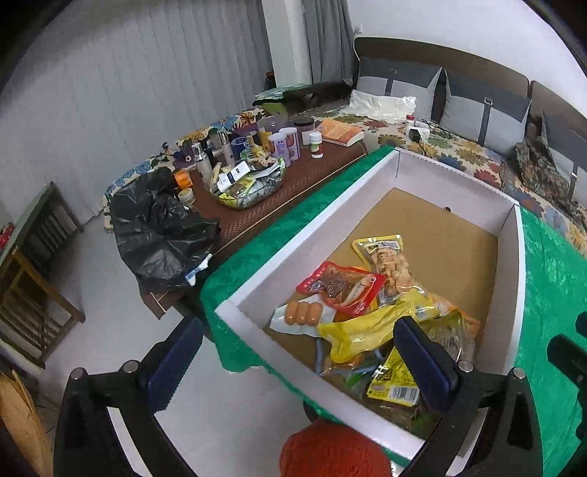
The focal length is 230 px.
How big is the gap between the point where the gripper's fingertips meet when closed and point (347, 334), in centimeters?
12.5

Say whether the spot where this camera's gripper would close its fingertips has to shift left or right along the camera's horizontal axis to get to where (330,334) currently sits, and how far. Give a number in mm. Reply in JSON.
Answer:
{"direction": "right", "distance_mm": 39}

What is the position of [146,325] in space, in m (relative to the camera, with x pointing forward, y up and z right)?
(0.992, -0.397, -0.812)

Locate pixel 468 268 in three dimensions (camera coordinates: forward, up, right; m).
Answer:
(0.320, -0.028, 0.311)

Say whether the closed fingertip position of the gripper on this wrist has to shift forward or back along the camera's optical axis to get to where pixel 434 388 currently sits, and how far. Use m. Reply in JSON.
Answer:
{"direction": "back", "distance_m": 0.070}

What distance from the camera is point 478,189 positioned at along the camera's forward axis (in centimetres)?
33.6

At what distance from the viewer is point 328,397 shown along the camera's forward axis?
0.163 m

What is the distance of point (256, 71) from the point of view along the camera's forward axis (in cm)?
214.0

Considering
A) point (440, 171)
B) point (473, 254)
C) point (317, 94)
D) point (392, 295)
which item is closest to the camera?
point (392, 295)

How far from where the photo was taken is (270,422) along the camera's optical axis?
2.181ft

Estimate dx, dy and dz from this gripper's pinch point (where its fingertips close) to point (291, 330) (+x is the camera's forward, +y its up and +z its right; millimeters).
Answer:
(168, -72, -6)

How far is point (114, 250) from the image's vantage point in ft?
4.774

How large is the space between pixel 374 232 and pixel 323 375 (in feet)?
0.891

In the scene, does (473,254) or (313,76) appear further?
(313,76)

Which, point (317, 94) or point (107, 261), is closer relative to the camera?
point (317, 94)

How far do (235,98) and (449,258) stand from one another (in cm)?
280.7

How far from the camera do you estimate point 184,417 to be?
0.673 metres

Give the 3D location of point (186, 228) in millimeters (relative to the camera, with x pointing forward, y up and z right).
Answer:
(440, 52, -231)

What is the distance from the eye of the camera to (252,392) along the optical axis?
2.456ft

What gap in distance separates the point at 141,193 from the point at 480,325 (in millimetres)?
760

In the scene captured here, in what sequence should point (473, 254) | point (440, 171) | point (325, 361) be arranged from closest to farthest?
point (325, 361), point (473, 254), point (440, 171)

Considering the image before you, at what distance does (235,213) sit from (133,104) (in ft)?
6.444

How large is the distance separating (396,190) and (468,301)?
30.2 centimetres

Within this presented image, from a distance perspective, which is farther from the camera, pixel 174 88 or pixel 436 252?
pixel 174 88

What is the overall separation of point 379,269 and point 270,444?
0.766 meters

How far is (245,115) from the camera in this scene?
1070 mm

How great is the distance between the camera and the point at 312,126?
0.779 m
